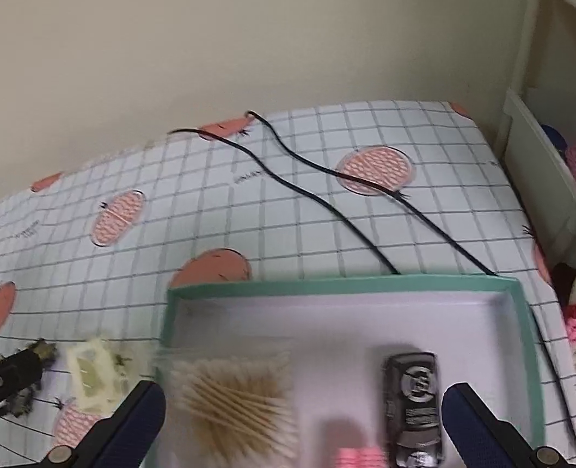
How far does the camera sit from the point at (275, 128)? Answer: 34.3 centimeters
How far into the scene is the point at (506, 97), counting from the camera? Answer: 34.2 centimeters
Report the depth value at the point at (512, 245). Answer: 22.0 centimeters
